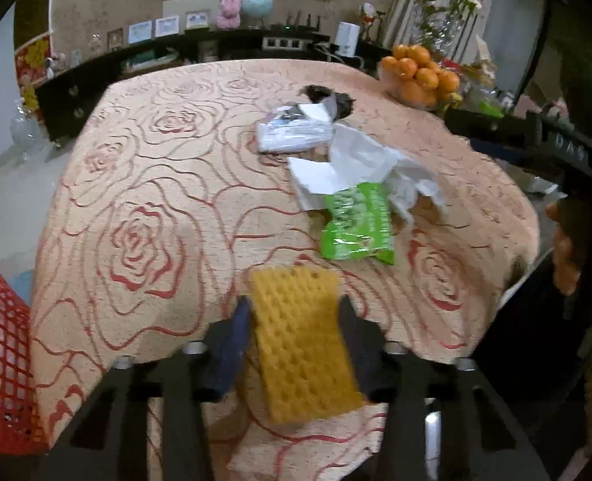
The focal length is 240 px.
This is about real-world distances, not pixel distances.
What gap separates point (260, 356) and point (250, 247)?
0.071 meters

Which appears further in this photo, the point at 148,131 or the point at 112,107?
the point at 112,107

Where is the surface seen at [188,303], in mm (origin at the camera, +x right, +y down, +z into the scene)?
(-60, 35, 123)

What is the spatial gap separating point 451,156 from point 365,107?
162 mm

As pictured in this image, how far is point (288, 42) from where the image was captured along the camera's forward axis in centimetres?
104.2

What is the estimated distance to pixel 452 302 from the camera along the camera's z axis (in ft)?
0.484

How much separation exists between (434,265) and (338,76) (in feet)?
1.723

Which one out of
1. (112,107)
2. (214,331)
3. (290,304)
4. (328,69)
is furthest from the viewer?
(328,69)

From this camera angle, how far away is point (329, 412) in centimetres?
9.0

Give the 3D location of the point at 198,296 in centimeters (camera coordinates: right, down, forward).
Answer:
(-5.4, 3.1, 12.7)

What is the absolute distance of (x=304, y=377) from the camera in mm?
99

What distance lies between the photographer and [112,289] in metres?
0.118

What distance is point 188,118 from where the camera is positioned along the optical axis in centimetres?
25.5

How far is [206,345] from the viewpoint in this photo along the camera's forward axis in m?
0.077

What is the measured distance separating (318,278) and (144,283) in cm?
10.5

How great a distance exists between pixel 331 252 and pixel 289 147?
0.115 m

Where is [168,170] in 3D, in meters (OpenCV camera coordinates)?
(-0.113, -0.062, 0.190)

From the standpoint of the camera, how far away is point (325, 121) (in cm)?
21.7

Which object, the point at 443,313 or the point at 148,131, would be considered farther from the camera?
the point at 148,131

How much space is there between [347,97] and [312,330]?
0.893 ft

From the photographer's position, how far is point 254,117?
0.890 feet

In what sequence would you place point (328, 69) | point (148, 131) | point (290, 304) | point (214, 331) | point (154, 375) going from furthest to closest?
point (328, 69) > point (148, 131) > point (290, 304) > point (214, 331) > point (154, 375)

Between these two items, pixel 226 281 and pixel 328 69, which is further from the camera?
pixel 328 69
